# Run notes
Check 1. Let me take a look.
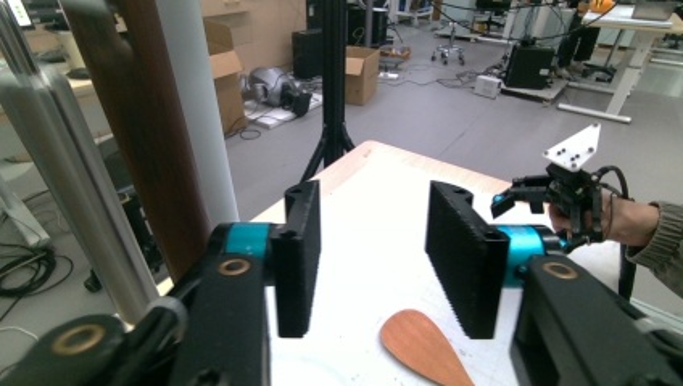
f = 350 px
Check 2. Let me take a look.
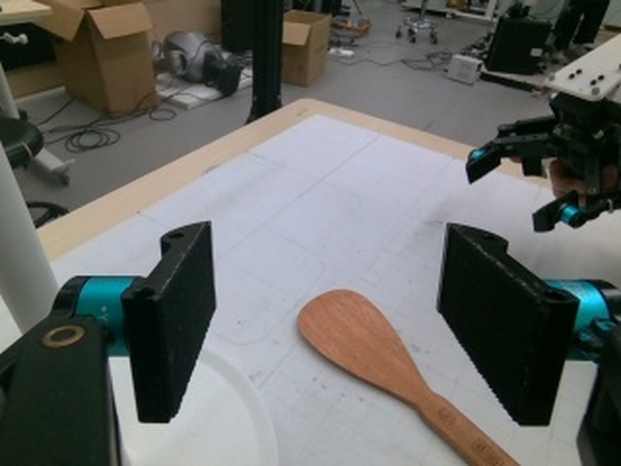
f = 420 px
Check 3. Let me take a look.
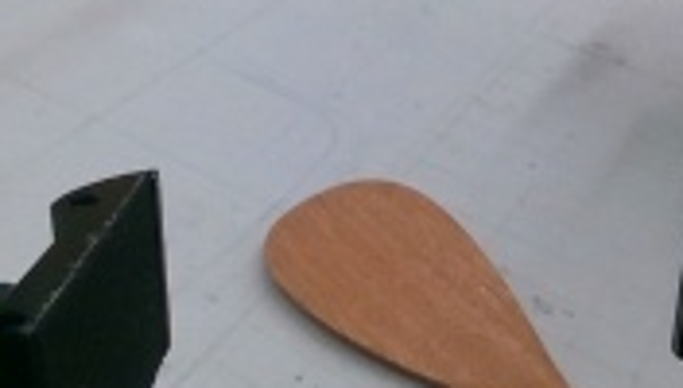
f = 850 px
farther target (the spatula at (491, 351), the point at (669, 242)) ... The point at (669, 242).
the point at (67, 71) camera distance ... 0.41 m.
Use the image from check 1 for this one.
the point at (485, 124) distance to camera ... 2.60 m.
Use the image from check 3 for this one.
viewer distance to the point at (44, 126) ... 0.37 m.
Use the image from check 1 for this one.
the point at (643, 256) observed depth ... 0.46 m.
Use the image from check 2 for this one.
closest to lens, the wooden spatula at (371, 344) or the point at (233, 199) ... The wooden spatula at (371, 344).
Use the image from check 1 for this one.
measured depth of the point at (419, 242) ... 0.61 m.
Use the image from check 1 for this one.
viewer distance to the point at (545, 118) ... 2.73 m.
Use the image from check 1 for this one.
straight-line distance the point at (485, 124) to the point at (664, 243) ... 2.33 m.
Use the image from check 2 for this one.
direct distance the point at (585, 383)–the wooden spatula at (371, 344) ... 0.18 m.
